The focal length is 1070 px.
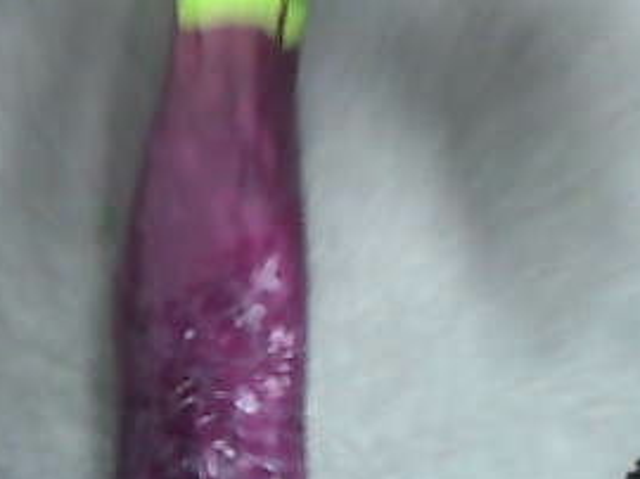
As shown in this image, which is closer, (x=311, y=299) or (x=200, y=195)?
(x=200, y=195)

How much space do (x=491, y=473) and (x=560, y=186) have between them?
0.055 m

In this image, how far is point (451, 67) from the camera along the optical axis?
0.203 metres

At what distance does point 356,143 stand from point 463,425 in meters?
0.056

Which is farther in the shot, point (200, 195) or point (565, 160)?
point (565, 160)

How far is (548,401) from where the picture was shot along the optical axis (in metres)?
0.203

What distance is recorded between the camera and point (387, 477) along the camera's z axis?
0.658ft

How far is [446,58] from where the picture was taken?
0.203 m

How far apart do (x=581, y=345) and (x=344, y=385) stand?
4.5cm

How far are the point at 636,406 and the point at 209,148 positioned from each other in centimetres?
9.5

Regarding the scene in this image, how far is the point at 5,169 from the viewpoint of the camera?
197 mm

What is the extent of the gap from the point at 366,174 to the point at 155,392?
0.201 feet

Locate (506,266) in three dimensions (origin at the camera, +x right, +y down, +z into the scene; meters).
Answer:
(0.035, 0.005, 0.203)

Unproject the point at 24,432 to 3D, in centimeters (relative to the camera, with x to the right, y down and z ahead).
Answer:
(-5.5, 3.6, 19.6)

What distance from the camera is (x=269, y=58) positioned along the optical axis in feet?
0.572

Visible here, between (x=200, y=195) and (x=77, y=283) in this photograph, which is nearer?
(x=200, y=195)

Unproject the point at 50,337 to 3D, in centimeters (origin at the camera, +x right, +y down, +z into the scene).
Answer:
(-5.0, 1.8, 19.7)

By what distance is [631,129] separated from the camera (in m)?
0.205

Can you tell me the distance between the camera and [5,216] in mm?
197

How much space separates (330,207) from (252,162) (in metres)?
0.036

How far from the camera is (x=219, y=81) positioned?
172 mm
